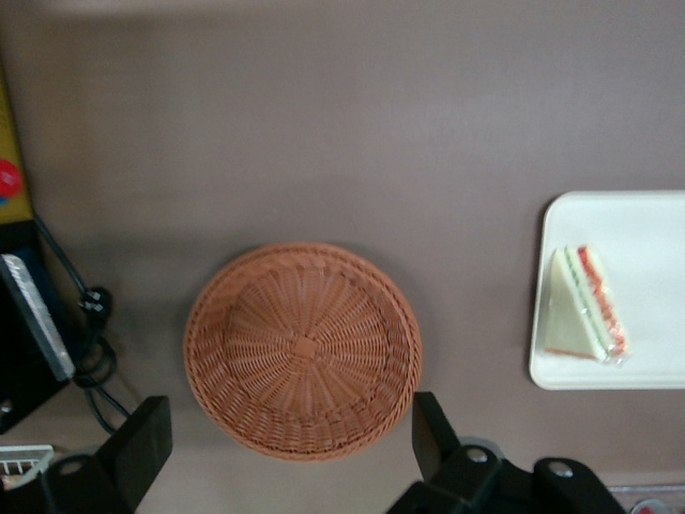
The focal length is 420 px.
Operator: Estimate how far from the lens the tray at pixel (643, 231) is.
Robot: I'd say 52.5 cm.
Operator: What distance is pixel (591, 91) from the camera at?
Robot: The depth is 48.8 cm.
Operator: What's the depth of pixel (59, 150) in this frame?
Robot: 50.7 cm, roughly.
